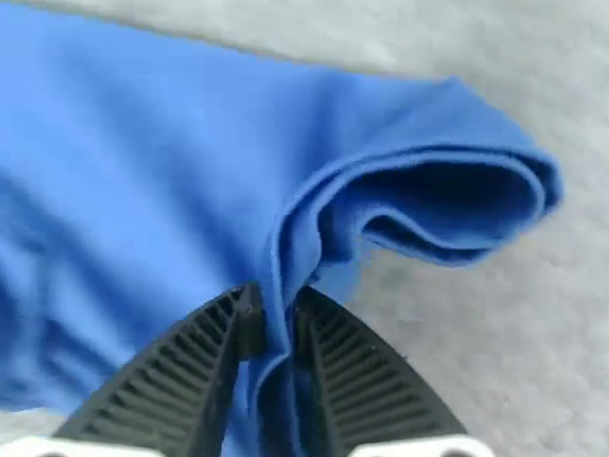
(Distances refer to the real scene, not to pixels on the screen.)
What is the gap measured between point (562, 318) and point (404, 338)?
67 mm

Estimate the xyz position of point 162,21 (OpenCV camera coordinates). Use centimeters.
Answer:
(-4.8, -7.0, 16.6)

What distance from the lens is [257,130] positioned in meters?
0.169

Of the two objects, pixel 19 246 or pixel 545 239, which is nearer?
pixel 19 246

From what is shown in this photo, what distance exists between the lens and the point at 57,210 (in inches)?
6.43

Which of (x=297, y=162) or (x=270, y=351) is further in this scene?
(x=297, y=162)

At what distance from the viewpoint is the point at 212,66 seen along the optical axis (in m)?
0.167

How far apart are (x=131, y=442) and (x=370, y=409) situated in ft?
0.131

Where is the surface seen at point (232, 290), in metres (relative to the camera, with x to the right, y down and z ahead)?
(-0.019, 0.016, 0.128)

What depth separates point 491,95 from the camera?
187mm

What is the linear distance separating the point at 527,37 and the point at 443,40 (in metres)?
0.033

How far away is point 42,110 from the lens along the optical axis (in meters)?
0.160

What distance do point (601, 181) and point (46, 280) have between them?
210 mm

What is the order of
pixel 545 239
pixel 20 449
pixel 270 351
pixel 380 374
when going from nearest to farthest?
pixel 20 449
pixel 380 374
pixel 270 351
pixel 545 239

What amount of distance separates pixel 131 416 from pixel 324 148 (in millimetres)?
109

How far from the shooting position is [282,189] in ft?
0.548

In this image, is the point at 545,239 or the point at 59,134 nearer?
the point at 59,134

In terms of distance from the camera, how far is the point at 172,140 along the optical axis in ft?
0.548

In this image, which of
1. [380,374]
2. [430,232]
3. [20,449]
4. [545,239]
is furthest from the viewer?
[545,239]

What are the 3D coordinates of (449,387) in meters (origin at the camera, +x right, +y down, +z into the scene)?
(0.058, 0.064, 0.202)

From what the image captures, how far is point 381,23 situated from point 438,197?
67 mm

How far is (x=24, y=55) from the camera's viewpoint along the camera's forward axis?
0.158 metres

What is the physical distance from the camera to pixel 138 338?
167 millimetres
